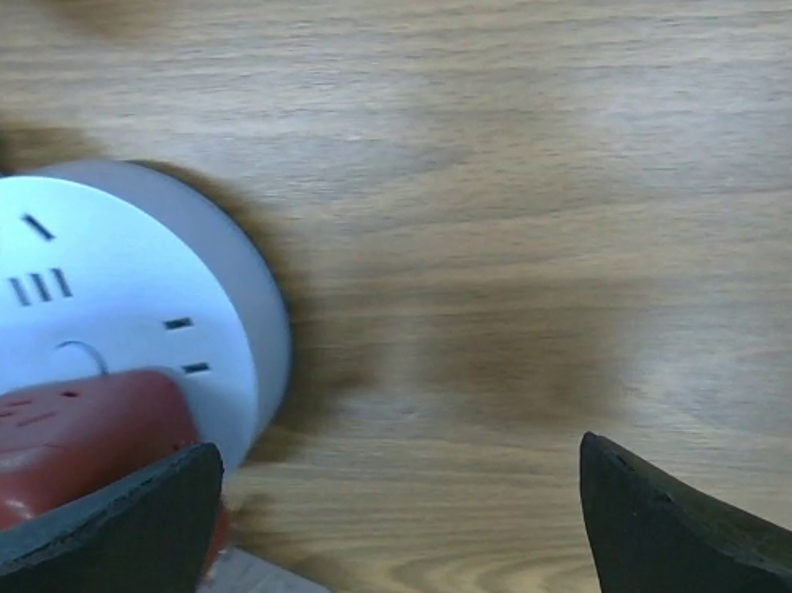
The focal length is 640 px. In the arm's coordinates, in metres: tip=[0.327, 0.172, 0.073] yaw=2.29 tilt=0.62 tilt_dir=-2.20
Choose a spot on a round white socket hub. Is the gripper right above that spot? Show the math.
Round white socket hub: pixel (80, 270)
Spot straight below the gripper: (427, 395)
Error right in the picture: about -0.081 m
Error up in the picture: about 0.042 m
Picture right, in the arm's axes = (cos(yaw), sin(yaw)) = (cos(2.29), sin(2.29)) = (-0.659, 0.752)
Picture up, in the arm's axes = (-sin(yaw), cos(yaw)) = (-0.752, -0.659)
Move = error right * picture right + error up * picture up = -0.081 * (-0.659, 0.752) + 0.042 * (-0.752, -0.659) = (0.022, -0.089) m
New position = tip + move = (0.327, 0.172) + (0.022, -0.089) = (0.349, 0.083) m
Distance to move = sqrt(0.022^2 + (-0.089)^2) = 0.092 m
Lined up (within 0.02 m)? 0.092 >= 0.02, so no
